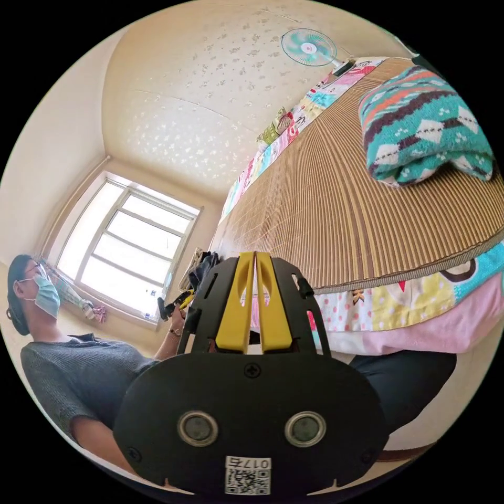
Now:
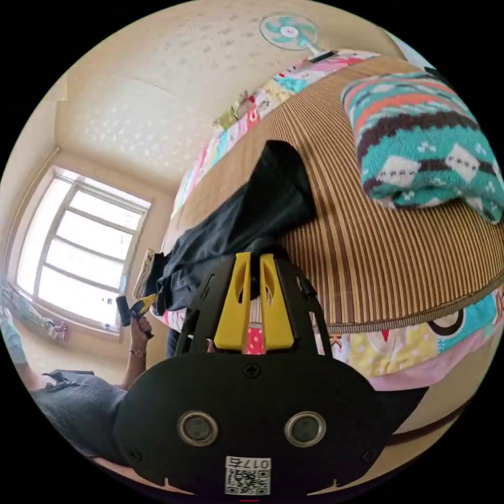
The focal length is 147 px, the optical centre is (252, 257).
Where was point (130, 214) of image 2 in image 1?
[180, 220]
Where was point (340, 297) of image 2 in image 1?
[361, 259]
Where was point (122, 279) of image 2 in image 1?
[168, 275]
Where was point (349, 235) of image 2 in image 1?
[367, 212]
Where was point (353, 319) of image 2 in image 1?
[373, 275]
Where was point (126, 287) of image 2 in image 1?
[171, 282]
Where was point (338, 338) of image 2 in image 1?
[361, 293]
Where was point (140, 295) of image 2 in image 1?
[186, 287]
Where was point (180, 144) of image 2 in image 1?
[227, 158]
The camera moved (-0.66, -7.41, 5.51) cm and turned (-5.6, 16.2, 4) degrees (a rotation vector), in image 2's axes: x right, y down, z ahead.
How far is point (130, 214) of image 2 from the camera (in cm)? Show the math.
In image 1: (180, 220)
Lens distortion: too large to triangulate
Depth by eye ≈ 149.8 cm
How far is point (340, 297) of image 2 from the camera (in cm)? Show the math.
In image 1: (361, 259)
Lens distortion: too large to triangulate
Depth by eye ≈ 15.7 cm
